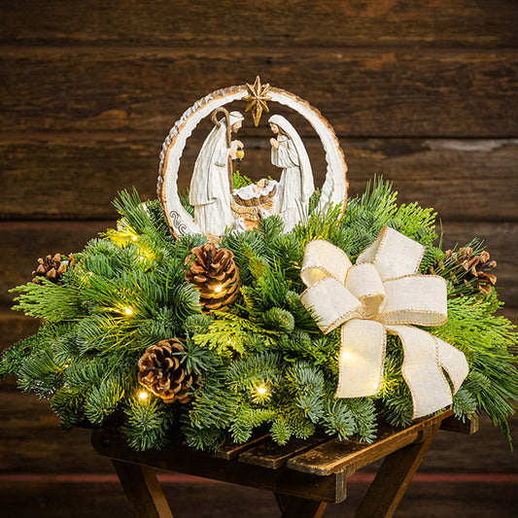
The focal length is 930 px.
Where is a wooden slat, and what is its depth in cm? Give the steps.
Location: (226, 469)
Edges: (92, 444), (345, 493)
Span in pixels = √((345 − 92)² + (493 − 444)²) = 258 px
Real span ≈ 28.0 cm
Depth = focal length × real span / span in pixels = 930 × 28.0 / 258 = 100.9 cm
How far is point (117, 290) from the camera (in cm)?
100.1
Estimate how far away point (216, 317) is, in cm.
101.0
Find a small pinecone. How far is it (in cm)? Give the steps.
Location: (213, 276)
Edges: (203, 245), (224, 308)
Span in pixels = √((224 − 203)² + (308 − 245)²) = 66 px
Real span ≈ 7.1 cm
Depth = focal length × real span / span in pixels = 930 × 7.1 / 66 = 100.0 cm
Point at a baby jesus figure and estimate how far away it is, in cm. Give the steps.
Location: (254, 202)
Edges: (238, 219), (273, 180)
Span in pixels = √((273 − 238)² + (219 − 180)²) = 52 px
Real span ≈ 6.8 cm
Depth = focal length × real span / span in pixels = 930 × 6.8 / 52 = 121.6 cm
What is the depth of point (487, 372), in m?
1.11
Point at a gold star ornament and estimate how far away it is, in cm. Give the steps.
Location: (257, 99)
Edges: (256, 125), (259, 77)
Span in pixels = √((259 − 256)² + (125 − 77)²) = 48 px
Real span ≈ 6.2 cm
Depth = focal length × real span / span in pixels = 930 × 6.2 / 48 = 120.1 cm
